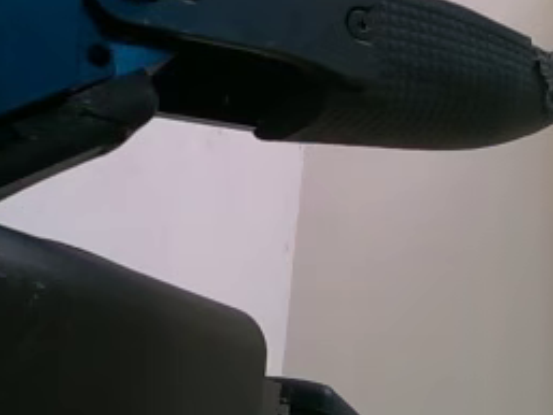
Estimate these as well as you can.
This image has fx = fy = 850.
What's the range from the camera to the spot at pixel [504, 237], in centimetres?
65.9 cm

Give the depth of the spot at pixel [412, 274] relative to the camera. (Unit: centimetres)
67.3 cm

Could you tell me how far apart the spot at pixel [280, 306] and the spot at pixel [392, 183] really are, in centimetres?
13.4 cm

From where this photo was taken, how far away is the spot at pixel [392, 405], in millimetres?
652 mm

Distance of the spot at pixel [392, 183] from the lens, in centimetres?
69.7 cm

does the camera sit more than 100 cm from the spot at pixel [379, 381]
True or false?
false

